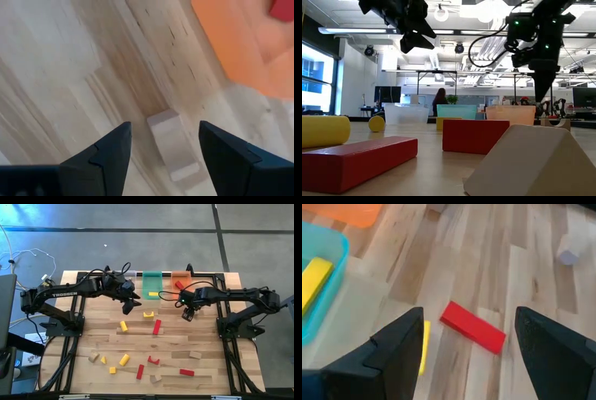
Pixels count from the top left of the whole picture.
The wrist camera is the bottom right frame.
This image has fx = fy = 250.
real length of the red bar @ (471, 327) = 9 cm
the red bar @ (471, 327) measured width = 3 cm
